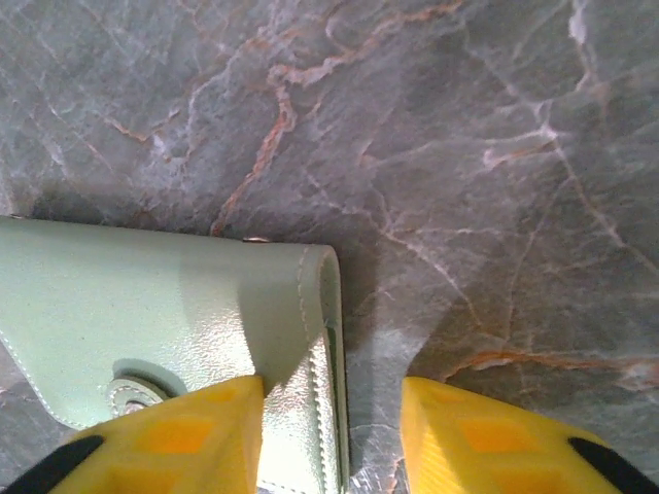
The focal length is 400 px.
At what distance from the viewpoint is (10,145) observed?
0.108 meters

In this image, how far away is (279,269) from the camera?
0.079 metres

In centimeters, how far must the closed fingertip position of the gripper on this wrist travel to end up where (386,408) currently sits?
1.3

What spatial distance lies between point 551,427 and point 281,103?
0.243ft

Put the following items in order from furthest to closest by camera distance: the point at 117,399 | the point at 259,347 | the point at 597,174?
the point at 117,399
the point at 259,347
the point at 597,174

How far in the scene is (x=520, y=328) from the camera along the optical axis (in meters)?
0.076

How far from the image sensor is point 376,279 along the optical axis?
0.272ft

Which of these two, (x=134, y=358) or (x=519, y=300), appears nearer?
(x=519, y=300)

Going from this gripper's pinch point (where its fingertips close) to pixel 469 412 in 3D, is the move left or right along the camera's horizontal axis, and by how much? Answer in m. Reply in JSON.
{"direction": "right", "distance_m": 0.024}

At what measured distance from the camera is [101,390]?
4.62 inches

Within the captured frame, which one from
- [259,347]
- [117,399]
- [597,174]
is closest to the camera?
[597,174]

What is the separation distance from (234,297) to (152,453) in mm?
32

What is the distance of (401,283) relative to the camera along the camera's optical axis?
0.081 meters

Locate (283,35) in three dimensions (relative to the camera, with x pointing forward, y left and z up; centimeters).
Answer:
(7.0, 0.9, 3.7)

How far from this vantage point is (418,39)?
0.206ft

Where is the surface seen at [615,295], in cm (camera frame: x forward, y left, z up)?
(6.7, -4.7, -0.9)

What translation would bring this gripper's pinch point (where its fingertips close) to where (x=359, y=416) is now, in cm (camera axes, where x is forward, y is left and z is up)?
(0.7, -0.6, -0.8)

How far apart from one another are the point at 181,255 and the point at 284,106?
0.039 metres

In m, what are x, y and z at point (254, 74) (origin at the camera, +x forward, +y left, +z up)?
(0.075, 0.015, 0.032)

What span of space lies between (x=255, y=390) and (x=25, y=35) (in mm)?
96

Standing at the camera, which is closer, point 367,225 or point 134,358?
point 367,225

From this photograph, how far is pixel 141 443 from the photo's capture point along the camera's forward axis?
6.6 cm

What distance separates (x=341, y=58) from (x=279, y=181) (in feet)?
0.087

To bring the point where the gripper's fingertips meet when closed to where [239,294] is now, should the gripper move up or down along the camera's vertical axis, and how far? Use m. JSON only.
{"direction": "up", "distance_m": 0.025}

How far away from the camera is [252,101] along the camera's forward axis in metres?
0.077

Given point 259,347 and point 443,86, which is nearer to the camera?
point 443,86

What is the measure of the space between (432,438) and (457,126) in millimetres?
53
